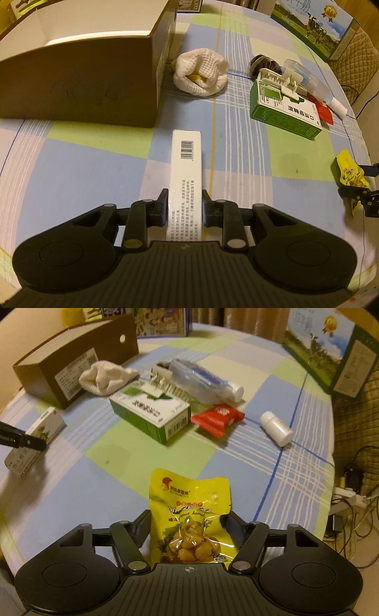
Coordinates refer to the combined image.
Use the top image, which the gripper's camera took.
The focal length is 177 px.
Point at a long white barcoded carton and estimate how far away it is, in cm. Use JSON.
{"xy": [186, 170], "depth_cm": 14.2}
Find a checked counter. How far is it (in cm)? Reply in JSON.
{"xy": [71, 170], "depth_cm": 17.0}
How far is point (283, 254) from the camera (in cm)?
4.8
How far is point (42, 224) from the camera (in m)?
0.135
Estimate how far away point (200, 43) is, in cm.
30.3
